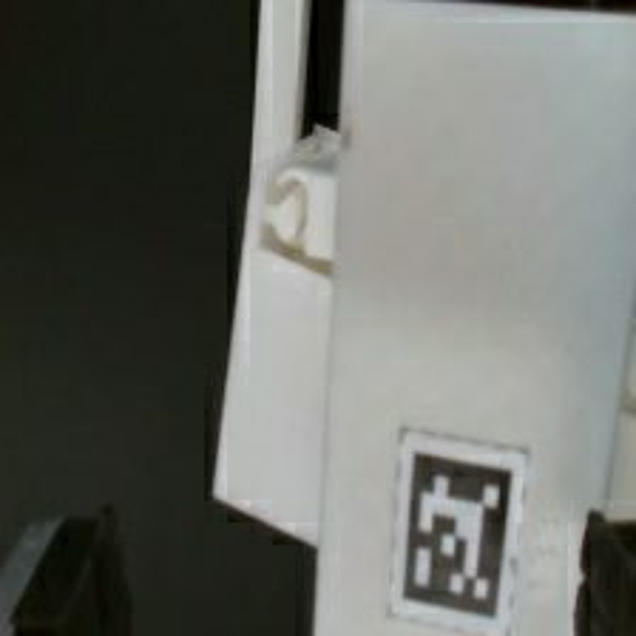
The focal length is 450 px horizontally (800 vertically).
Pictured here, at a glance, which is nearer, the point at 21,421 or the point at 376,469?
the point at 376,469

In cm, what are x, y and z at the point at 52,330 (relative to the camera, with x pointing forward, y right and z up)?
(28.5, -17.1, -0.6)

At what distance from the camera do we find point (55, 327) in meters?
0.284

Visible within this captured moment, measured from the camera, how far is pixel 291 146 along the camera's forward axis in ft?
0.742

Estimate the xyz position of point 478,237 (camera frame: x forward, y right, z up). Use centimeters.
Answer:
(8.6, 3.0, 0.8)

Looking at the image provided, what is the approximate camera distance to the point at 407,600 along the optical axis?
0.325 ft

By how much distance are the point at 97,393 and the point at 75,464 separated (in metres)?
0.035

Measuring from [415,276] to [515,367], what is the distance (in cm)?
2.2

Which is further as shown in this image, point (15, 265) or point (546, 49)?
point (15, 265)

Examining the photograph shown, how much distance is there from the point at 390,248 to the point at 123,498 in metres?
0.266

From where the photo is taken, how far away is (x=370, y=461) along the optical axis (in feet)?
0.313

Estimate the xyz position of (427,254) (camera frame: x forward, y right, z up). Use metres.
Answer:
(0.088, 0.020, 0.006)

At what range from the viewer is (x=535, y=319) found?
87 mm

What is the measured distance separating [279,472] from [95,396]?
20.5cm

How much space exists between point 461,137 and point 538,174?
0.015 m

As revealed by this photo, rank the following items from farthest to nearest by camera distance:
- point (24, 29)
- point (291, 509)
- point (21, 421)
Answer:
point (21, 421) > point (24, 29) > point (291, 509)

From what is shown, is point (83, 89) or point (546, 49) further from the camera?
point (83, 89)

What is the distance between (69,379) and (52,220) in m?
0.058

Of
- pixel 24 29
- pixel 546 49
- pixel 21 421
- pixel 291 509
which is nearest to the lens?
pixel 546 49

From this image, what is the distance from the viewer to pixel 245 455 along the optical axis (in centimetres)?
13.3

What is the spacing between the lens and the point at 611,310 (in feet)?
0.281

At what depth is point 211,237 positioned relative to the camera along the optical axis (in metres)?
0.266

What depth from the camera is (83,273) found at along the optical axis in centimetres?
27.7
